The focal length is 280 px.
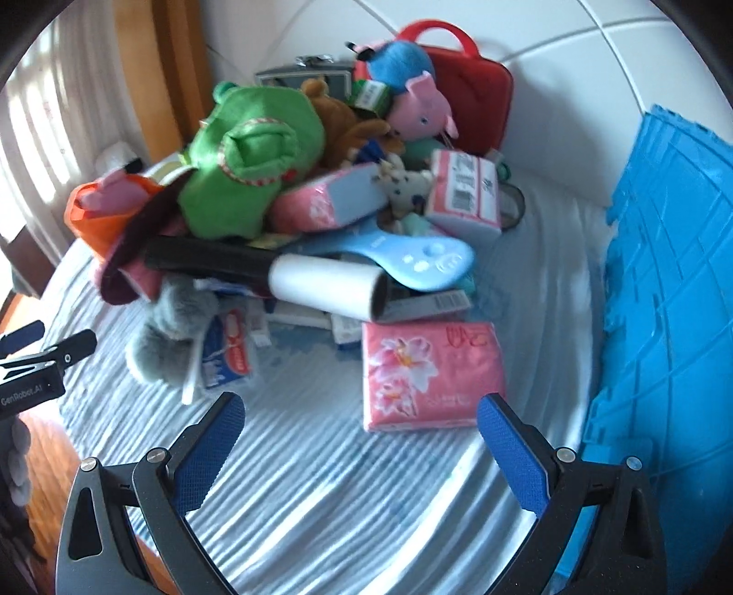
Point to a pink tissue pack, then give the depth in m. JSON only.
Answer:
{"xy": [431, 375], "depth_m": 0.192}

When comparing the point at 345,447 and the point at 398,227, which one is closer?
the point at 345,447

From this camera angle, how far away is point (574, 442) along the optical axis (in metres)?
0.191

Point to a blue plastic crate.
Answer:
[664, 293]

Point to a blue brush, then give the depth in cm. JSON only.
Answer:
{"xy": [412, 261], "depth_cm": 19.1}

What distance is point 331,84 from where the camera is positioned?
0.446 metres

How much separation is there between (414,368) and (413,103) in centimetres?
34.8

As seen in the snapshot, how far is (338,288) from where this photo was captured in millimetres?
204

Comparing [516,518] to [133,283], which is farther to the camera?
[133,283]

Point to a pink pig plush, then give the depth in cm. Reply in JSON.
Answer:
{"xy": [422, 110], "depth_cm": 31.5}

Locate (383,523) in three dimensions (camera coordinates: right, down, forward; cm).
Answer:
(1.8, 16.5, 17.5)

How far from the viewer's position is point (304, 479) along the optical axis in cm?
19.7

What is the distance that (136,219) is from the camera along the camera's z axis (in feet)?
0.697

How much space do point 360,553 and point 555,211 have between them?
1.844 ft

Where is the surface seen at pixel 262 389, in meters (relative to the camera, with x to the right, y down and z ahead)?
(-0.090, 0.070, 0.241)

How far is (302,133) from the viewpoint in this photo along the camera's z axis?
26.6 centimetres

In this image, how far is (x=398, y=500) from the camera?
186 millimetres

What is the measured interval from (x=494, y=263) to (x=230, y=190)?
31.0 cm

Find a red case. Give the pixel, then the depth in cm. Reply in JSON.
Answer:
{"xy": [472, 96], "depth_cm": 33.2}

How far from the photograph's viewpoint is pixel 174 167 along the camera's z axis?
13.72 inches

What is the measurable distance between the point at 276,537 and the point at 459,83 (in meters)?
0.611
